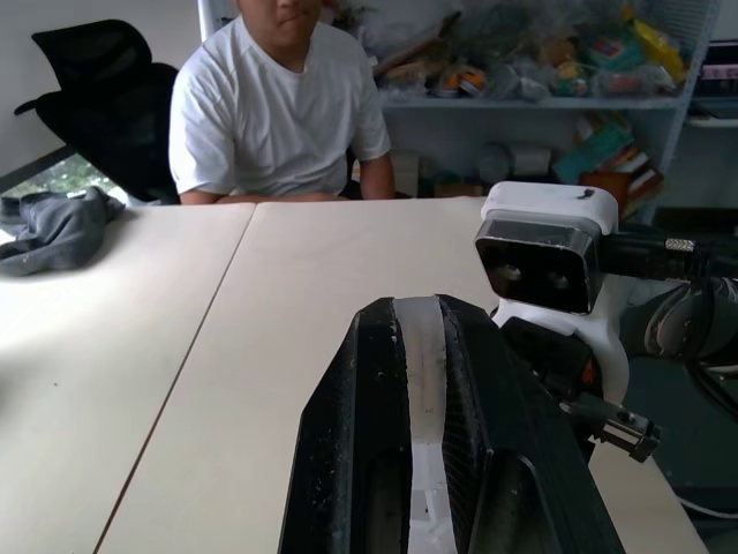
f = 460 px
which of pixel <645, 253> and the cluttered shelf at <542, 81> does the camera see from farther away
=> the cluttered shelf at <542, 81>
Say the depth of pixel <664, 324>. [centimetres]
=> about 25.8 cm
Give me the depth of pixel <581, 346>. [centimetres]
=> about 17.8 cm
